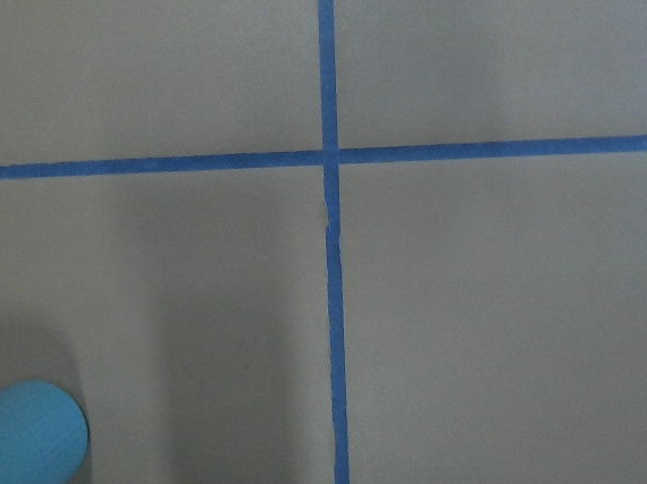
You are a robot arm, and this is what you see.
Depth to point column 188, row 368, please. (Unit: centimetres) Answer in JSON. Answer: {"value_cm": 35.9}
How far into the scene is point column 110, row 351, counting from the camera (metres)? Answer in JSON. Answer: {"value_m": 0.362}
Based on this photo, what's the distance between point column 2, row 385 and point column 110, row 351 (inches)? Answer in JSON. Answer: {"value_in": 3.3}
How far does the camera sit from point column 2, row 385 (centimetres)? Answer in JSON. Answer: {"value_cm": 36.8}
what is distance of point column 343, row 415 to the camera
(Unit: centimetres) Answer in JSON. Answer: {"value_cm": 35.4}
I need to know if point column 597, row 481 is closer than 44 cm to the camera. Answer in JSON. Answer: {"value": true}
